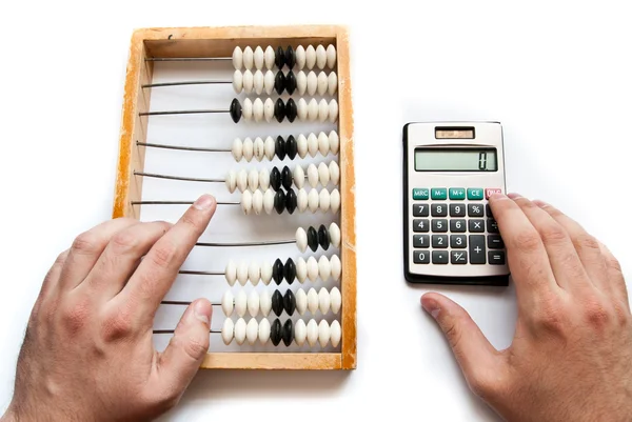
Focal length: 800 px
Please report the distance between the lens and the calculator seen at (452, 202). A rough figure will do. roughly 580 millimeters
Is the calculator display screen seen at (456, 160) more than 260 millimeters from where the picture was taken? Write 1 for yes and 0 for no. 1
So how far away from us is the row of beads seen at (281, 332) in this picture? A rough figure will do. roughly 554 millimeters
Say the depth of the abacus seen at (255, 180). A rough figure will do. roughly 575 millimeters
